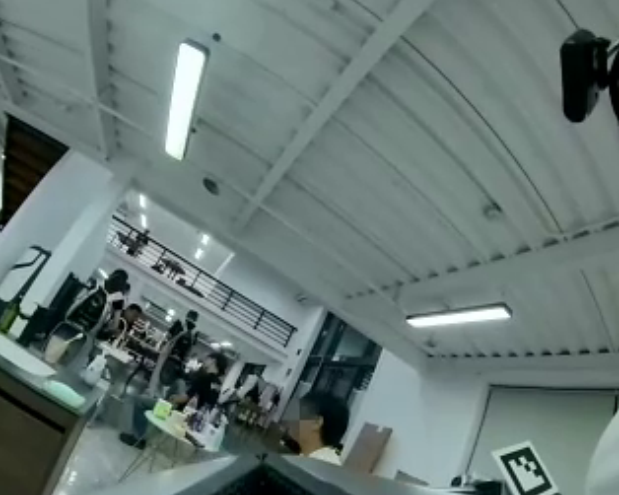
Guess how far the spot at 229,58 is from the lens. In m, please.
1.978 meters.
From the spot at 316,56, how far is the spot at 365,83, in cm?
34.5 centimeters.
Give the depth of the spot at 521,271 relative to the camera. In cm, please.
237.6 centimeters.
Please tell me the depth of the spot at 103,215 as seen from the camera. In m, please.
3.023 meters.
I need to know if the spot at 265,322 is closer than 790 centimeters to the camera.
Yes.
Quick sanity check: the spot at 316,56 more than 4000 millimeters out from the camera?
No.
